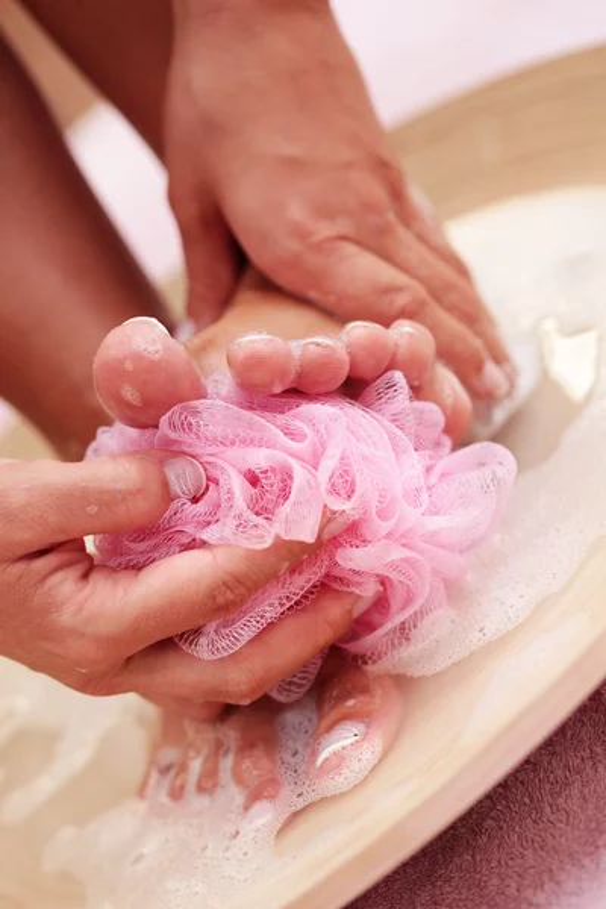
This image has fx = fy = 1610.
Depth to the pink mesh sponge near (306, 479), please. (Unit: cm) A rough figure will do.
about 41 cm
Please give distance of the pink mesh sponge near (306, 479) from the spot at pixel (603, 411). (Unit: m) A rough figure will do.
about 0.11 m
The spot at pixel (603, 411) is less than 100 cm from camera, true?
yes
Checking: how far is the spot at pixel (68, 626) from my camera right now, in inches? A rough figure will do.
about 16 in
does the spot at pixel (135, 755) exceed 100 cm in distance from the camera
no
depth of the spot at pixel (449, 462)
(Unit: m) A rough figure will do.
about 0.45 m
